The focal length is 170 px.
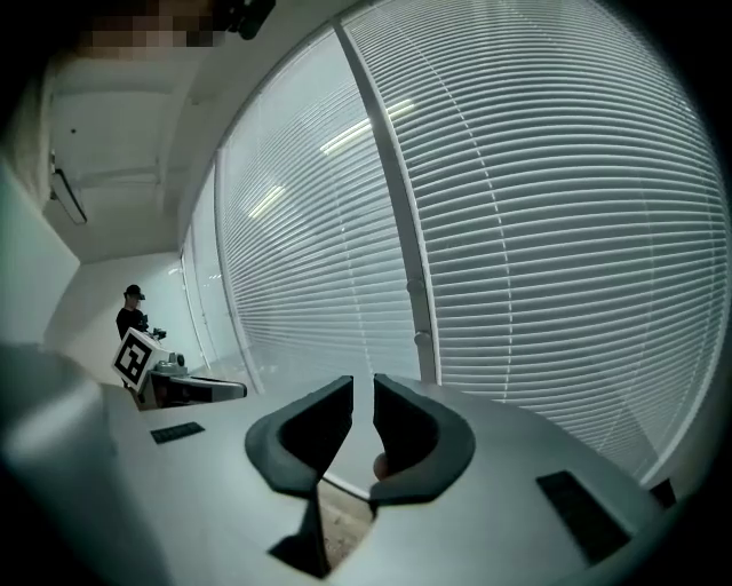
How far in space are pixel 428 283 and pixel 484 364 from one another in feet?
0.74

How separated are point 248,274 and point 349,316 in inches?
25.37

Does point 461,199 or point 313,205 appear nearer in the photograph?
point 461,199

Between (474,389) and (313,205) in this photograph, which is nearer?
(474,389)

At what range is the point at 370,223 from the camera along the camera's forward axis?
0.42m

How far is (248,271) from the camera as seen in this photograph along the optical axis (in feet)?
2.56

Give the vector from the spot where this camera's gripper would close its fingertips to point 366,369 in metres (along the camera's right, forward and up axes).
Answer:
(0.010, 0.378, -0.180)

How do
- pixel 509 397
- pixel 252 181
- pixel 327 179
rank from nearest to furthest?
pixel 509 397, pixel 327 179, pixel 252 181

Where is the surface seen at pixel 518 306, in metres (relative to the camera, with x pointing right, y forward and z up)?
(0.309, 0.280, -0.032)

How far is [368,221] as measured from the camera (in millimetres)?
418

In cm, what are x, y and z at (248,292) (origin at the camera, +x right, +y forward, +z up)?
(-61.7, 81.1, -1.1)

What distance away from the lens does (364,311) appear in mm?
461

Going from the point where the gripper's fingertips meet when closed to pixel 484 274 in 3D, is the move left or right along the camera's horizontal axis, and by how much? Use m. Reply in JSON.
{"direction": "right", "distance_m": 0.247}

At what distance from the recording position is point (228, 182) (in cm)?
83.1

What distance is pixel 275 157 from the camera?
566 millimetres

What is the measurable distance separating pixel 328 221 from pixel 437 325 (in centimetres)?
40.4

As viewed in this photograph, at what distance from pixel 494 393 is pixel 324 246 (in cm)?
59.7

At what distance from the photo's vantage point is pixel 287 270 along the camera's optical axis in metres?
0.61

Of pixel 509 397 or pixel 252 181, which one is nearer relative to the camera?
pixel 509 397

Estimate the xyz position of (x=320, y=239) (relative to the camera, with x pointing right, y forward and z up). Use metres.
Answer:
(-0.136, 0.502, 0.153)

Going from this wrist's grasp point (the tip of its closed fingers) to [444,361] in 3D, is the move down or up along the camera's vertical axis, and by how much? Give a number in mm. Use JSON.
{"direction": "down", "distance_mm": 113}

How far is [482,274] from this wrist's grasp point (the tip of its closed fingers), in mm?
329

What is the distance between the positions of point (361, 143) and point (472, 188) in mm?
316

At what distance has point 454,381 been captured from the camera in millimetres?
359

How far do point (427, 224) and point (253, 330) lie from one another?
0.99m

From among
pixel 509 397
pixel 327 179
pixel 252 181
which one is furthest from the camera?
pixel 252 181

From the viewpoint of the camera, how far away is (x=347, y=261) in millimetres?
466
